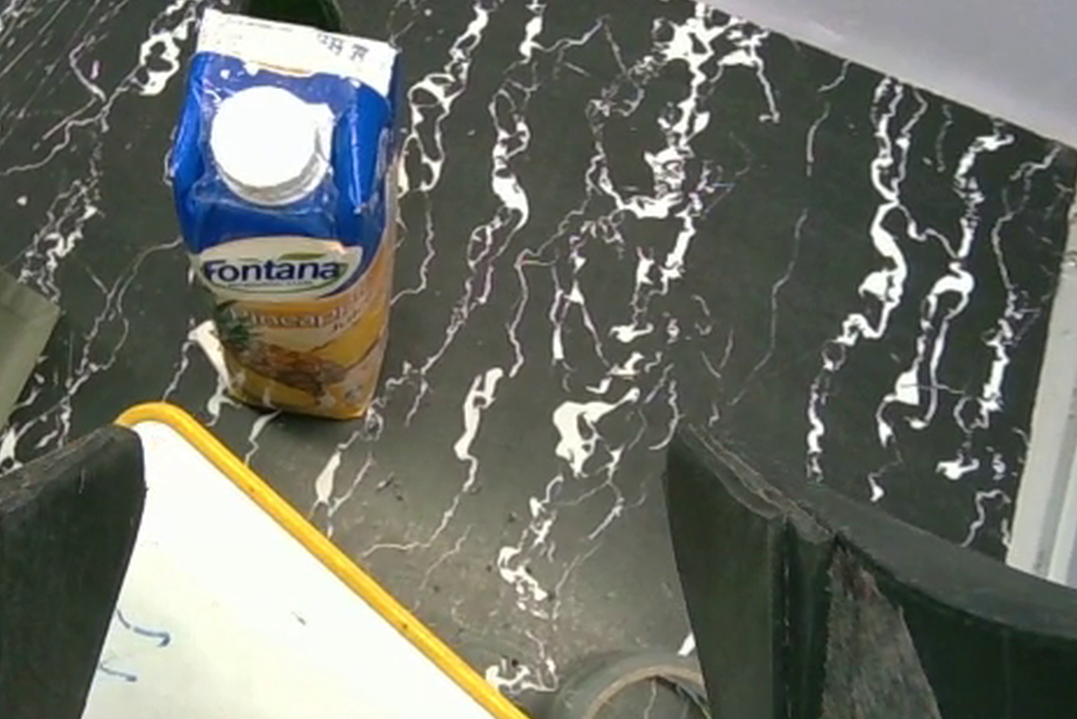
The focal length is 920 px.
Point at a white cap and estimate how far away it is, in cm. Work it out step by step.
Pixel: (270, 138)
Opposite edges: (209, 137), (327, 152)
Size in the image = sqrt((327 - 209)^2 + (152 - 137)^2) = 119 px
Actual size ≈ 3.2 cm
Depth = focal length * actual size / size in the image = 920 * 3.2 / 119 = 24.7 cm
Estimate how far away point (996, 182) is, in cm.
54.9
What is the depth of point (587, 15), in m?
0.563
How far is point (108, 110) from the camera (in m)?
0.516
